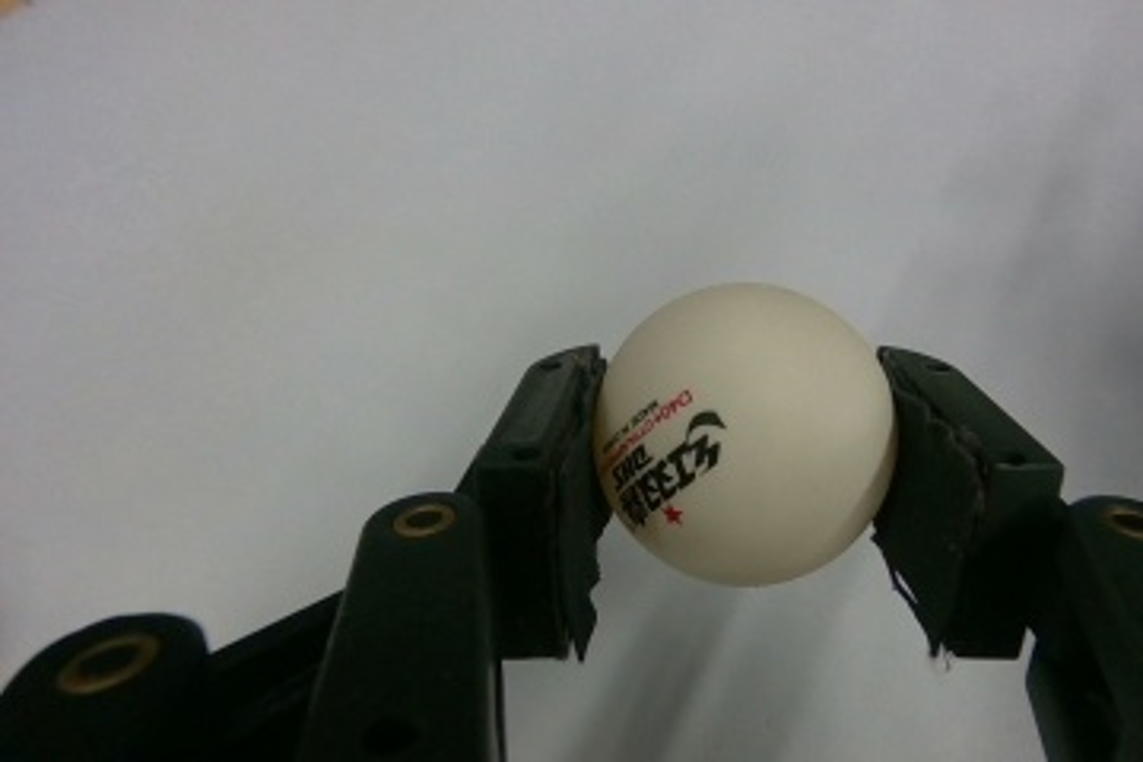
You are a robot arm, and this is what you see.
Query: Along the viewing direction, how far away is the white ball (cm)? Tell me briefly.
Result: It's roughly 6.5 cm from the lens.
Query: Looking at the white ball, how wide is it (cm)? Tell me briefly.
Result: It's about 3.3 cm across.
